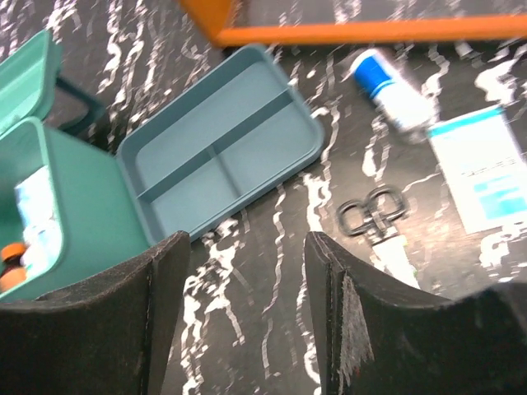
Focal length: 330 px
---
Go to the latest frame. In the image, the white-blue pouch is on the right.
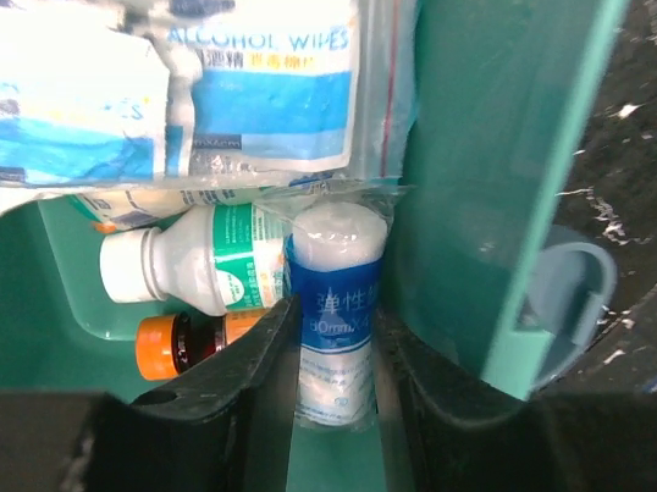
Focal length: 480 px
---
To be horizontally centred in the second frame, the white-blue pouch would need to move right.
